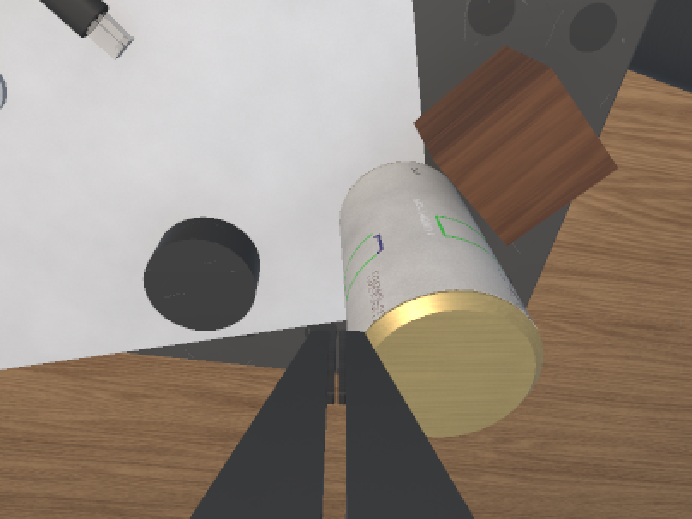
Prompt: Going by depth from the camera, is the block at (514,143) the nearer one relative to the can at (434,300)? (yes/no)
Response: No

Prompt: Please report the distance between the lens and the cap at (202,274).
Response: ~0.26 meters

Prompt: Tell me the distance between the point at (230,427) and the point at (619,423).
Response: ~0.96 meters

Prompt: Camera distance of the point at (230,427)?
Response: ~1.24 meters

